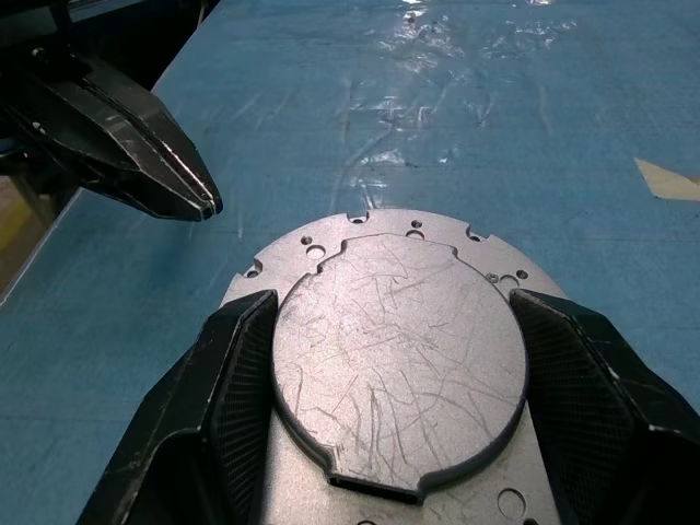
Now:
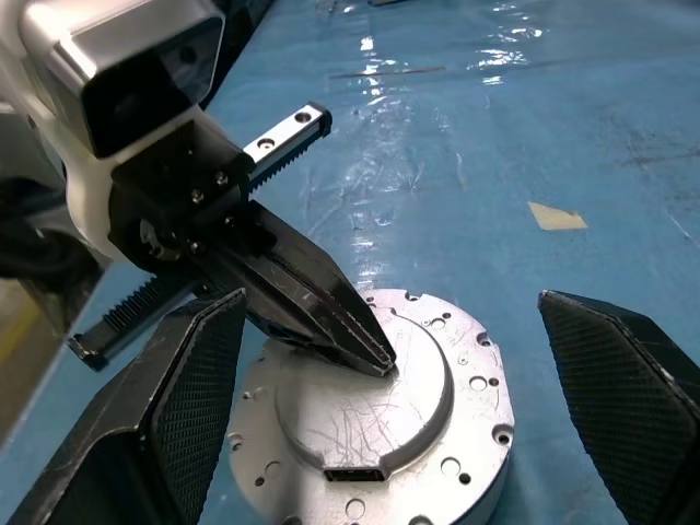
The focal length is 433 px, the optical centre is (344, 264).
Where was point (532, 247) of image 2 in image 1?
[640, 219]
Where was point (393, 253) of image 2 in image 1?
[455, 202]
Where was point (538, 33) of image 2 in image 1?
out of view
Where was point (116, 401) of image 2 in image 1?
on the gripper
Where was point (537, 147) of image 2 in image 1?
[645, 89]
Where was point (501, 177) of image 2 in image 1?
[598, 122]
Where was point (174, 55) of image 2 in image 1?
out of view
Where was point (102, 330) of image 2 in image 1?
moved
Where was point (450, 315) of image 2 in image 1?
moved
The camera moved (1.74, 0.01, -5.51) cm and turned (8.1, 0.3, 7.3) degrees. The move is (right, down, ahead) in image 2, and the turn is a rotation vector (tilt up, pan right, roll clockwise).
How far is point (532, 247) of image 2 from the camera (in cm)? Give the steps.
In image 1: (640, 219)
Lens distortion: small
Without the rotation = (640, 219) rotated by (-8.1, -0.3, -7.3) degrees = (629, 244)
Shift in x = 629 - 532 = 97 px
Pixels from centre = 629 - 344 = 285 px
Depth = (focal length × move right - pixels from centre × move ahead) / shift = (433 × 1.74 - 285 × (-5.51)) / 97 = (753.42 - (-1570.35)) / 97 = 2323.77 / 97 = 24.0 cm
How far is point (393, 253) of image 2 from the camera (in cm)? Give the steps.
In image 1: (455, 202)
Lens distortion: small
Without the rotation = (455, 202) rotated by (-8.1, -0.3, -7.3) degrees = (446, 250)
Shift in x = 446 - 393 = 53 px
Pixels from centre = 446 - 344 = 102 px
Depth = (focal length × move right - pixels from centre × move ahead) / shift = (433 × 1.74 - 102 × (-5.51)) / 53 = (753.42 - (-562.02)) / 53 = 1315.44 / 53 = 24.8 cm
